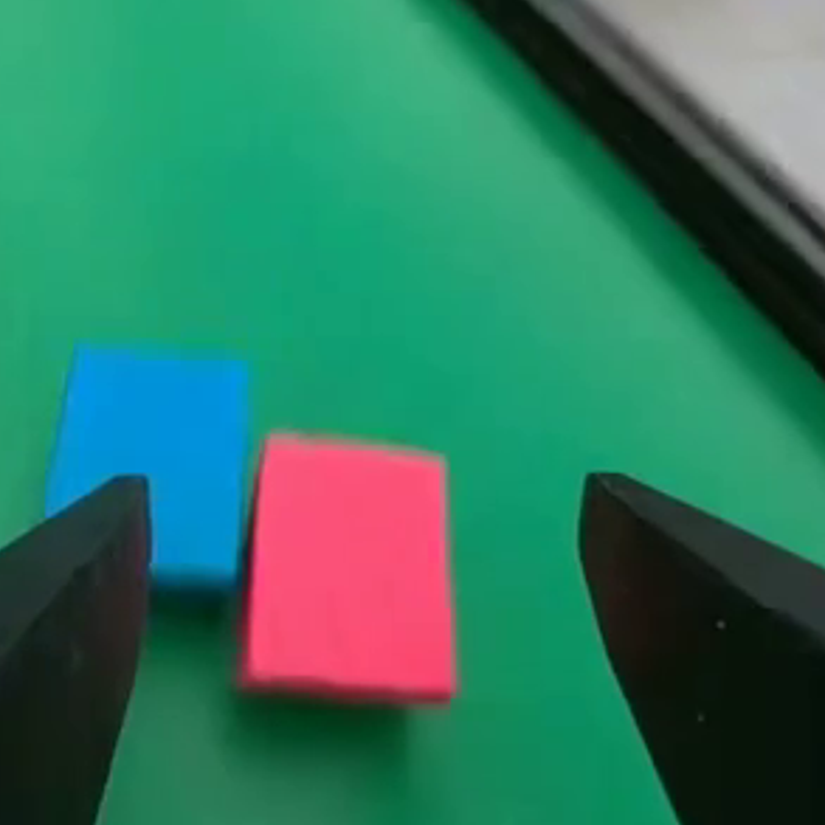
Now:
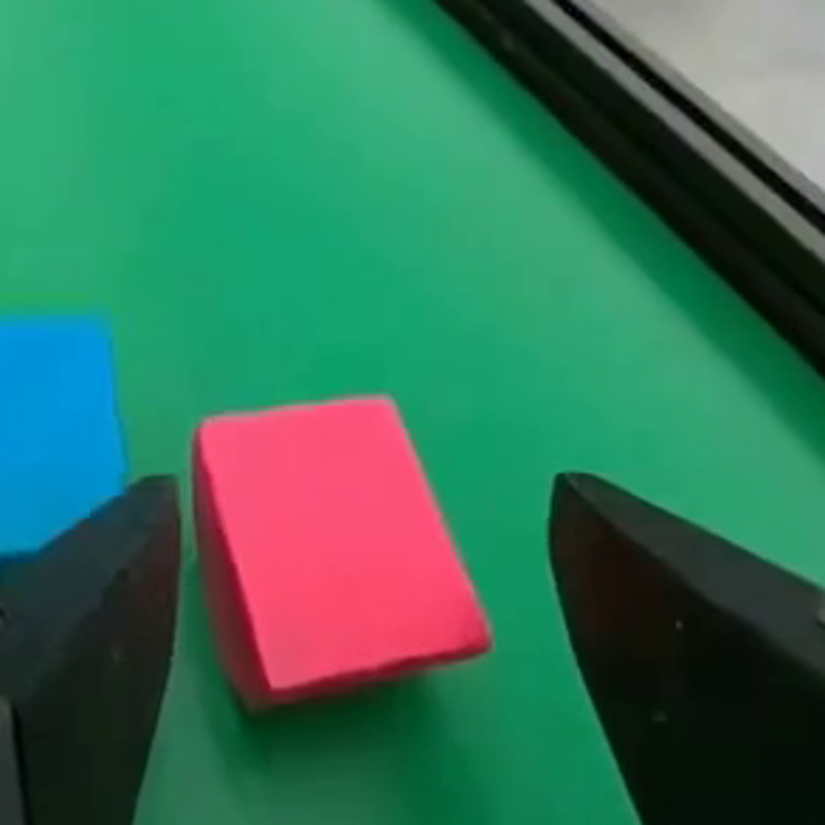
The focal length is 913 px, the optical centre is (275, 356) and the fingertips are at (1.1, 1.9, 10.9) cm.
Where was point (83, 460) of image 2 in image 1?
[214, 484]
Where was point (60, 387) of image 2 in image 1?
[196, 418]
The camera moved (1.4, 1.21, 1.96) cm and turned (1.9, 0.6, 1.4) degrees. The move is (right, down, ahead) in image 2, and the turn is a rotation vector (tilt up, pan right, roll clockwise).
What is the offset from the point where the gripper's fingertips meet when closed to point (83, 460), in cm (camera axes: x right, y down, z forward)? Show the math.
In image 1: (214, 484)
Lens distortion: small
Without the rotation = (214, 484) rotated by (-1.9, -0.6, -1.4) degrees = (208, 517)
Parallax in x = 208 - 83 = 125 px
Pixels from centre = 208 - 275 = -67 px
Depth = (focal length × move right - pixels from centre × move ahead) / parallax = (913 × 1.4 - (-67) × 1.96) / 125 = (1278.2 - (-131.32)) / 125 = 1409.52 / 125 = 11.3 cm
Right of the camera = (x - centre x) × depth / focal length = (83 - 275) × 11.3 / 913 = -2.4 cm
Down from the camera = (y - centre y) × depth / focal length = (460 - 356) × 11.3 / 913 = 1.3 cm
From the fingertips = (right, down, depth) - fingertips = (-2.4, 1.3, 11.3) - (1.1, 1.9, 10.9) = (-3.5, -0.6, 0.4) cm
Between the fingers? maybe
